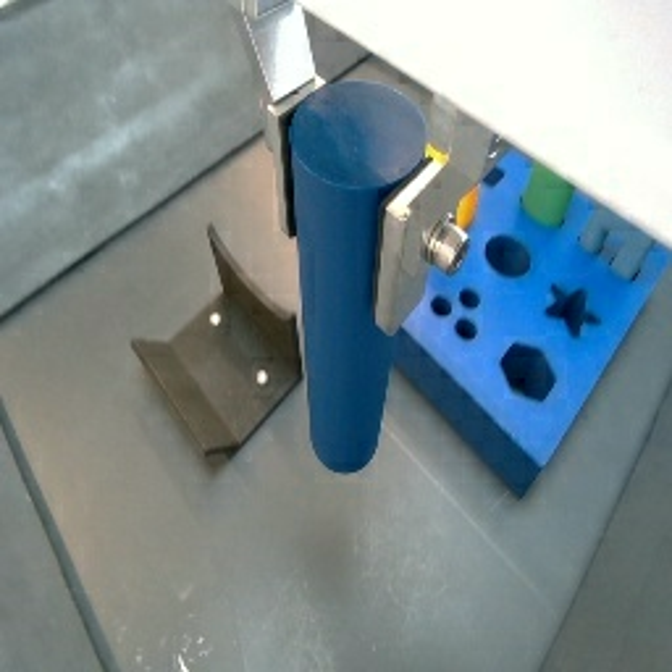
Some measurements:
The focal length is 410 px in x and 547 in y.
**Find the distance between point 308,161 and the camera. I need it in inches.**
Its depth is about 4.5 in.

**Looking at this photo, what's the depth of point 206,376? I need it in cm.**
39.1 cm.

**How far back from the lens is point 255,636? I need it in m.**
I'd say 0.297 m.

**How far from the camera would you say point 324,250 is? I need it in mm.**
128 mm or so.

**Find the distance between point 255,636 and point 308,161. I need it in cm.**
Approximately 27.5 cm.

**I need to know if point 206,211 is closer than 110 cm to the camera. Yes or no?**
yes

